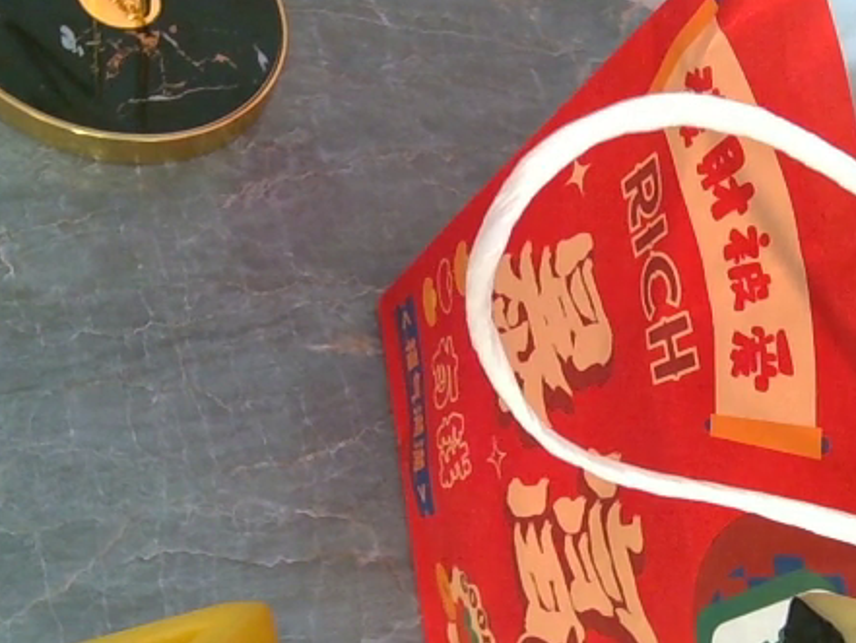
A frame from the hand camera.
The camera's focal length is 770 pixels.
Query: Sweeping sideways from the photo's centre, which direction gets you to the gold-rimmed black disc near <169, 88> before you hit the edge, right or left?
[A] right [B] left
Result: [B] left
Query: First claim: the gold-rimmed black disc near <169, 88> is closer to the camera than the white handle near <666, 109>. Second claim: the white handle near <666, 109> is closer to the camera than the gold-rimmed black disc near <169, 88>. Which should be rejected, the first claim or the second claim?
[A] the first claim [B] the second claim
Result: [A] the first claim
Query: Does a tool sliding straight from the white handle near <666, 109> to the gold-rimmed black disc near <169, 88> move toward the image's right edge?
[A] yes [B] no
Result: [B] no
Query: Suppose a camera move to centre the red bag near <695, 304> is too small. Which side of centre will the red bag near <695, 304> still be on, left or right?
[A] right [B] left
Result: [A] right
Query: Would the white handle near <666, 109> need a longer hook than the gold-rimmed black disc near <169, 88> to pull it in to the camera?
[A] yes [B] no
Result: [B] no
